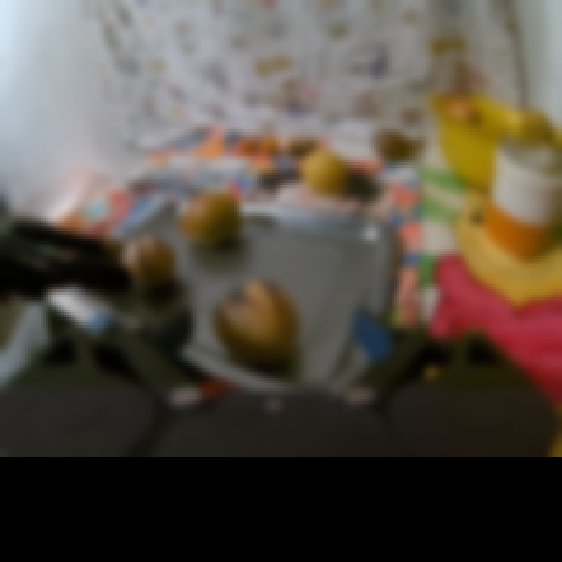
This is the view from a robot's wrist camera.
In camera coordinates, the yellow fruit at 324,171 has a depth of 34.8 centimetres.
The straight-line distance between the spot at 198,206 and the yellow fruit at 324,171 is 15.4 centimetres.
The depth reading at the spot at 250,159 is 50.1 centimetres.
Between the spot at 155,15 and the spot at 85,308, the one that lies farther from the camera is the spot at 155,15.
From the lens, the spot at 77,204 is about 74.3 centimetres away.
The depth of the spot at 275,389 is 15.4 centimetres.
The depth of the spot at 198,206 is 29.4 centimetres.
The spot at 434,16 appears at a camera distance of 32.4 centimetres.
